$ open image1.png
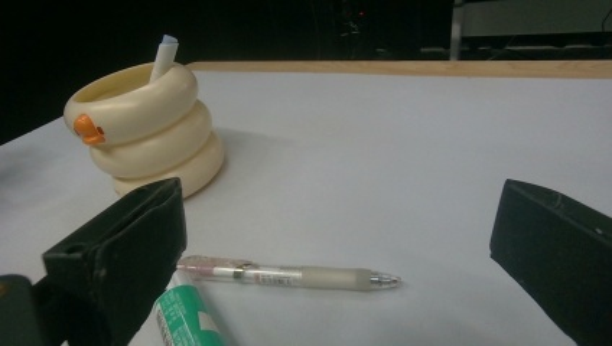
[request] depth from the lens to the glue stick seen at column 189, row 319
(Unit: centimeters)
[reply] 15.7
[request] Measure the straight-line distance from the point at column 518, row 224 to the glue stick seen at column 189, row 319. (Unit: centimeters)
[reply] 15.1
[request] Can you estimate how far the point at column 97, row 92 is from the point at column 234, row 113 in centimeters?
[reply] 16.0
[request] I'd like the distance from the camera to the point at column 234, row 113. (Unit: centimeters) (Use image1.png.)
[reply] 40.0
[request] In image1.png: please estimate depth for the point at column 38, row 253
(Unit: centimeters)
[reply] 25.8
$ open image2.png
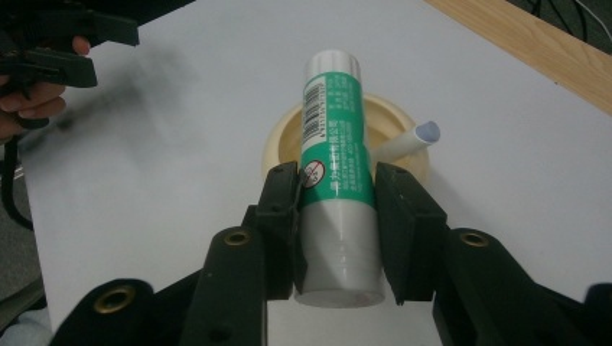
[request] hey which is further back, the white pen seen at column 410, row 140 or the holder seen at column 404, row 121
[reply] holder
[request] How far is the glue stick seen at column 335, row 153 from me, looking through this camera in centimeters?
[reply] 10.0
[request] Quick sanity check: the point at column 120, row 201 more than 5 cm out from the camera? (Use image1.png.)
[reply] Yes.
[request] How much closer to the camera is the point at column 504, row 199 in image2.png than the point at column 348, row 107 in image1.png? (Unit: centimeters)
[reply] 9.0
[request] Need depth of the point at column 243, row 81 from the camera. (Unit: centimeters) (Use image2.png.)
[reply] 35.9
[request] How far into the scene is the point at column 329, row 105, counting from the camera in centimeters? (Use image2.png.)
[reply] 11.4
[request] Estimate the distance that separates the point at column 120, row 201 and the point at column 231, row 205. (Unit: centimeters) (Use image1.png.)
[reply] 18.5
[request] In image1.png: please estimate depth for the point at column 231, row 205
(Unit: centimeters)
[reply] 25.6
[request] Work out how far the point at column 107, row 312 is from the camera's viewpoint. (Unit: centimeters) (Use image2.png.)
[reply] 5.4
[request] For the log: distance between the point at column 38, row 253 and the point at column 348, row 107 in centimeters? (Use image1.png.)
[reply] 31.7
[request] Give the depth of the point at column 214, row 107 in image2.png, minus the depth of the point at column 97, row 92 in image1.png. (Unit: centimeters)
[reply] 7.8
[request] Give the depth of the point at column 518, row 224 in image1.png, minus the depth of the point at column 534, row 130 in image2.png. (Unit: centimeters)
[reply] -21.4
